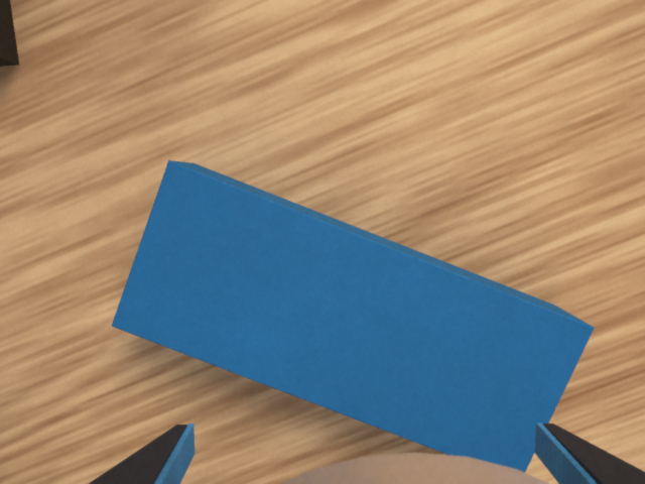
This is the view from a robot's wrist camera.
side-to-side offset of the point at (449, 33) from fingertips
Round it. About 4 cm to the right, I think.
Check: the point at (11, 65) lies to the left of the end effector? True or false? True
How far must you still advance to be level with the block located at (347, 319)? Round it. 4 cm in the pointing direction.
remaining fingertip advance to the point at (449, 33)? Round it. The point at (449, 33): 7 cm.
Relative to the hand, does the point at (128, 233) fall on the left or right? For the point at (128, 233), it's left.
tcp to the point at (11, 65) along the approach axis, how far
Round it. Approx. 7 cm.
